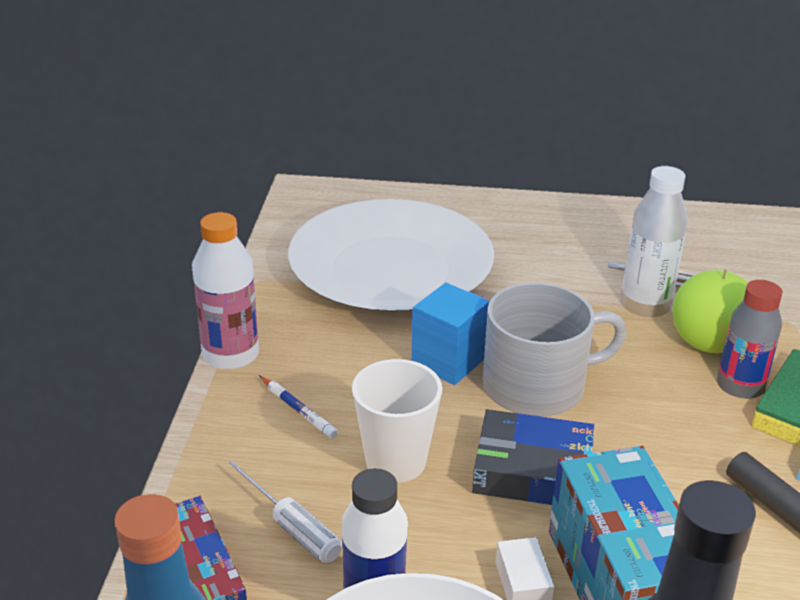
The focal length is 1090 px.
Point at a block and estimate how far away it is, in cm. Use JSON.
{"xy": [449, 332], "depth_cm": 94.4}
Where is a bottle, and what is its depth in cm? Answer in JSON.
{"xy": [655, 246], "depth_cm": 101.7}
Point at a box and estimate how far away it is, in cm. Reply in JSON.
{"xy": [525, 454], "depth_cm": 85.9}
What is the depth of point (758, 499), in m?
0.85
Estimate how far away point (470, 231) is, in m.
1.15
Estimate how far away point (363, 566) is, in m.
0.72
